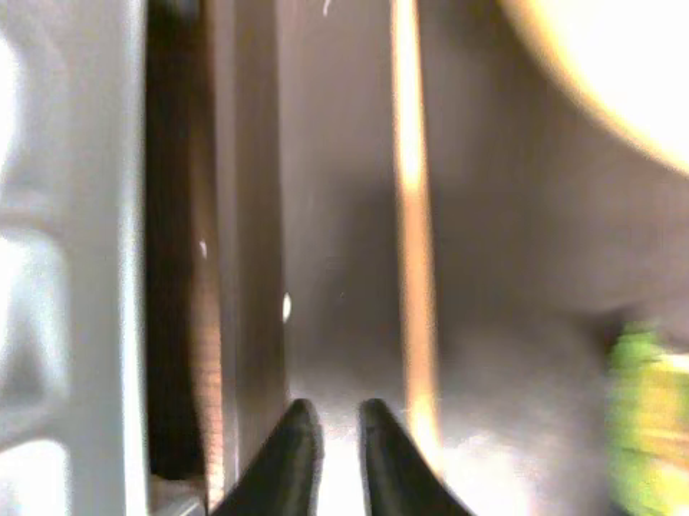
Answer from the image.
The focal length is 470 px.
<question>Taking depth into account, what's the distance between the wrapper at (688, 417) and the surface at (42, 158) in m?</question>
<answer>I get 0.159 meters.</answer>
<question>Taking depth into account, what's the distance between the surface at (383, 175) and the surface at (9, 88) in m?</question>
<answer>I get 0.091 meters.</answer>
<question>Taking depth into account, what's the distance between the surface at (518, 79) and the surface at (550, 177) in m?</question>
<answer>I get 0.029 meters.</answer>
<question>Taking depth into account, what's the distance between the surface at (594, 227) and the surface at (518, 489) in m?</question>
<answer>I get 0.076 meters.</answer>
